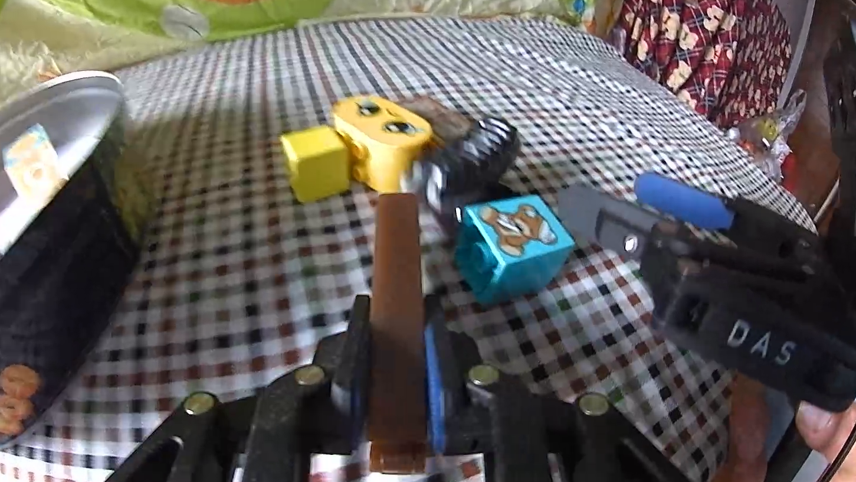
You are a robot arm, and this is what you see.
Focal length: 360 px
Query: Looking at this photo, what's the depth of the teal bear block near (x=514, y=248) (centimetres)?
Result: 13.2 centimetres
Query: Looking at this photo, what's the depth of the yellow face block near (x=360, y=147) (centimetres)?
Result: 18.3 centimetres
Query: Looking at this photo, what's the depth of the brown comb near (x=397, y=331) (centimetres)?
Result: 10.3 centimetres
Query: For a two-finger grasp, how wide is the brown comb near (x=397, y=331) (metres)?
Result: 0.016 metres
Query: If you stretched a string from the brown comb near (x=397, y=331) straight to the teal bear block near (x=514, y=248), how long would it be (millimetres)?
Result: 57 millimetres
